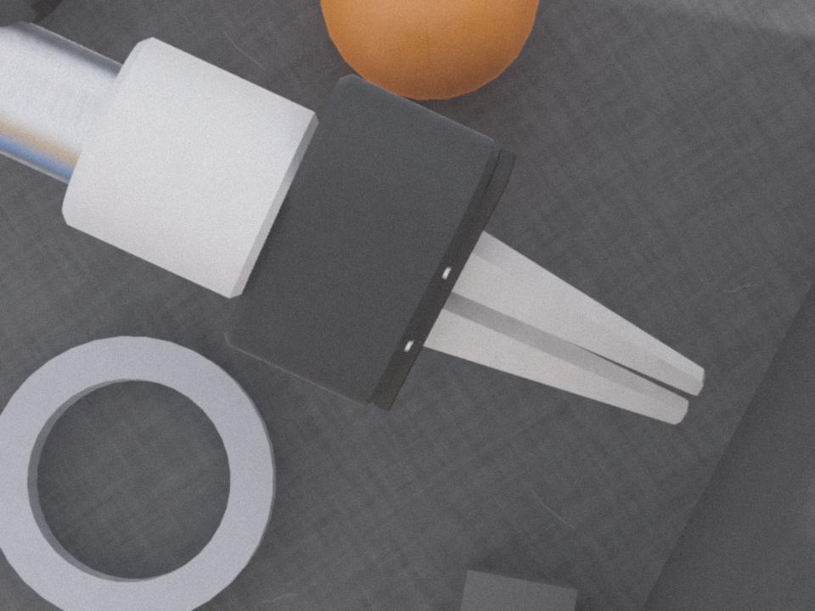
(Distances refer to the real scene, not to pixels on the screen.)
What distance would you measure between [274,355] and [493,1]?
151 millimetres

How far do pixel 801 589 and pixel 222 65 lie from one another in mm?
375

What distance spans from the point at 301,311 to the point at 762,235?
0.207 m

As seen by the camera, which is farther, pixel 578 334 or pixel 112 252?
pixel 112 252

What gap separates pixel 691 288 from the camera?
0.891 meters

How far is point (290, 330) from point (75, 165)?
0.092 metres

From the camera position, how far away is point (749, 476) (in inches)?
31.33

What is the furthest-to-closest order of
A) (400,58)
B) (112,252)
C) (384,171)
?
(112,252), (400,58), (384,171)

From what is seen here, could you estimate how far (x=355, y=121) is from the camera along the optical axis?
0.750 meters

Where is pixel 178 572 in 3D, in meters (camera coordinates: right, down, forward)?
(-0.085, 0.099, 0.859)

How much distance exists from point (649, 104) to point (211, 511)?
231mm

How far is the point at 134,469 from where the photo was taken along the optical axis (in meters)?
0.885

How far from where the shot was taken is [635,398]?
800 mm

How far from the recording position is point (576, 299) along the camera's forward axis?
2.584 feet

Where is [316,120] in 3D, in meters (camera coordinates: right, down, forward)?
(-0.031, -0.063, 0.782)

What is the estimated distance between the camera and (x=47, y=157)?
77.3 centimetres

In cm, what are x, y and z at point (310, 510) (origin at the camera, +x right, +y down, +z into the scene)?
(-3.7, 7.9, 88.5)

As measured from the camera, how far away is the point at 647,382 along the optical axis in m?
0.804

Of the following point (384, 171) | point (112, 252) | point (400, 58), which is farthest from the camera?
point (112, 252)

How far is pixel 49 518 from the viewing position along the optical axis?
0.884m

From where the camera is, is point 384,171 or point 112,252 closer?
point 384,171

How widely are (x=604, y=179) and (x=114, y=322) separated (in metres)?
0.197
